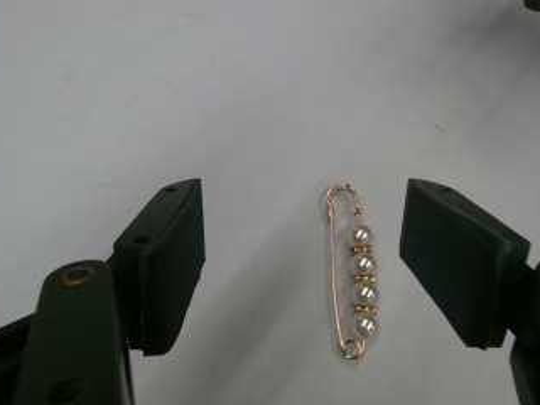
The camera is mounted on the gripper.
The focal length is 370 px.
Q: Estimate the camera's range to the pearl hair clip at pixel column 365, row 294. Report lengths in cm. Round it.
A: 16cm.
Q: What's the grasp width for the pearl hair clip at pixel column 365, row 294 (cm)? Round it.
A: 2cm.
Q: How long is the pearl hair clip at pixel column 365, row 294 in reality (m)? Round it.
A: 0.08m.
